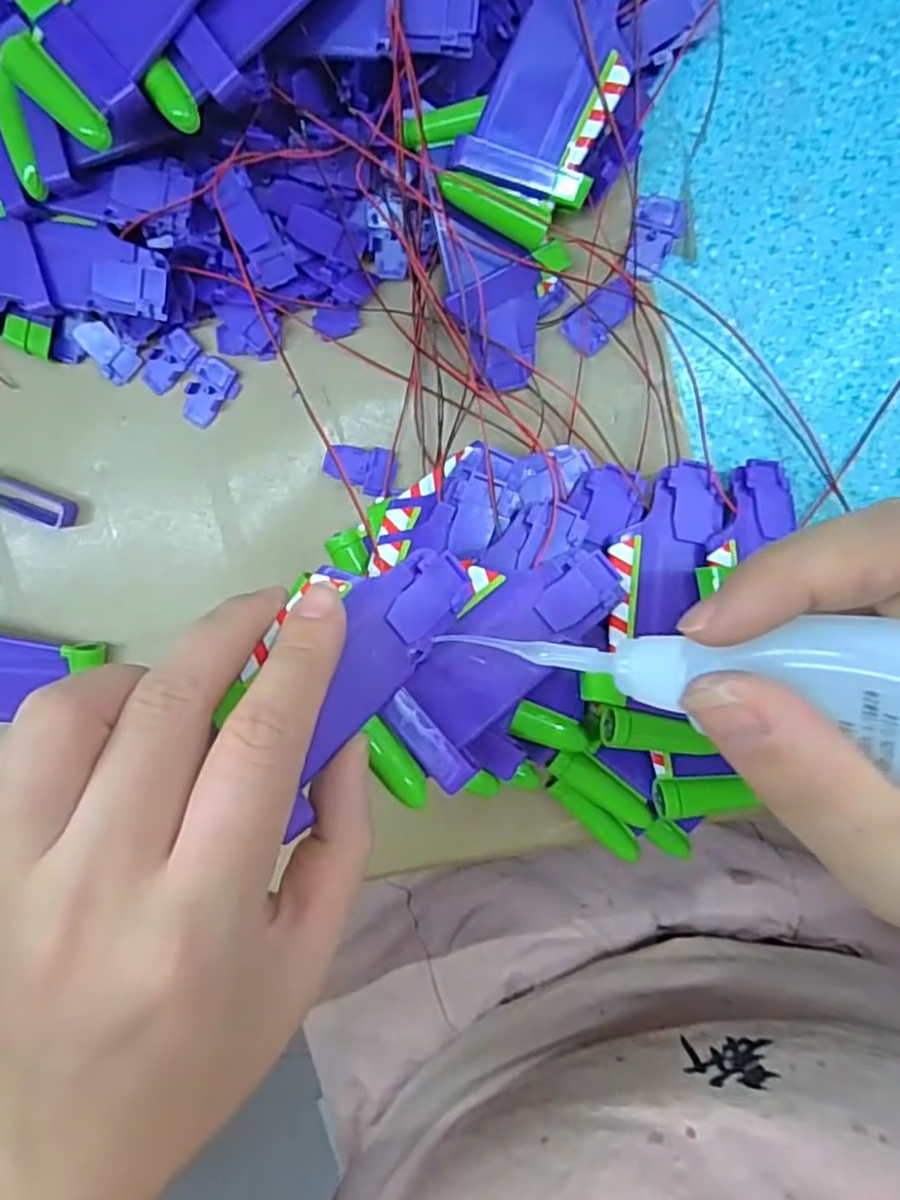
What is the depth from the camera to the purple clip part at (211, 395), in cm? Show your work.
Opposite edges: (229, 365), (184, 418)
Physical size across the view ≈ 2.7 cm
Size in pixels = √((229 - 184)² + (418 - 365)²) = 70 px
Focal length ≈ 710 px
Distance from the camera = focal length · physical size / size in pixels = 710 · 2.7 / 70 = 27.4 cm
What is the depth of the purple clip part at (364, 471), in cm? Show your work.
Opposite edges: (322, 470), (396, 470)
Physical size across the view ≈ 2.8 cm
Size in pixels = 396 - 322 = 74 px
Distance from the camera = focal length · physical size / size in pixels = 710 · 2.8 / 74 = 26.9 cm
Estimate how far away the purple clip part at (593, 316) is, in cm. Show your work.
Opposite edges: (632, 284), (571, 345)
Physical size across the view ≈ 3.0 cm
Size in pixels = √((632 - 571)² + (345 - 284)²) = 86 px
Distance from the camera = focal length · physical size / size in pixels = 710 · 3.0 / 86 = 24.8 cm
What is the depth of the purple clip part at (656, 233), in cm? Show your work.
Opposite edges: (665, 196), (647, 280)
Physical size across the view ≈ 2.9 cm
Size in pixels = √((665 - 647)² + (280 - 196)²) = 86 px
Distance from the camera = focal length · physical size / size in pixels = 710 · 2.9 / 86 = 23.9 cm
